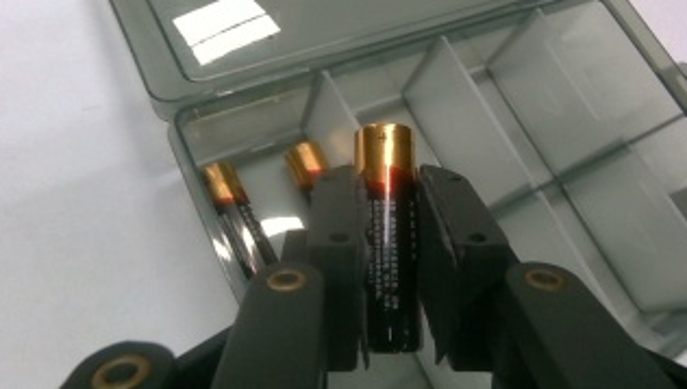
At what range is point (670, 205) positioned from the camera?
0.167 m

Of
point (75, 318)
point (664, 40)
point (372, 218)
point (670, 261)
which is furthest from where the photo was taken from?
point (664, 40)

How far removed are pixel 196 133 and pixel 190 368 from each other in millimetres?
123

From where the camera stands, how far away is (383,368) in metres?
0.164

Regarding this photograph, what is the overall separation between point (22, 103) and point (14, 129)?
0.010 metres

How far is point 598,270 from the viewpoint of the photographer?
0.199 m

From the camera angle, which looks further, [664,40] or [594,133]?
[664,40]

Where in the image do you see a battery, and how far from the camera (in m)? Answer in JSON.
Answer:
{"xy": [385, 242], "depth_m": 0.095}

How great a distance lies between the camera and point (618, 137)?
0.172 m

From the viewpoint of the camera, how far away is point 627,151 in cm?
17.2

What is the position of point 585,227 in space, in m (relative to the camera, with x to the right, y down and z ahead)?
(0.104, 0.014, 0.203)

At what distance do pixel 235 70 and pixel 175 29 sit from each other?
0.030 metres

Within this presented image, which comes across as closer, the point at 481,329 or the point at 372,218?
the point at 481,329

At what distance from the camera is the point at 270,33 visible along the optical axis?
7.81 inches

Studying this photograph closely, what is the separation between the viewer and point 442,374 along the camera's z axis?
156 millimetres

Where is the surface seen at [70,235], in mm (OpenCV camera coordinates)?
(-89, 13, 154)

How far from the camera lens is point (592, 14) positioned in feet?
0.680

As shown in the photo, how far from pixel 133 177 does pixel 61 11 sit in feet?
0.247
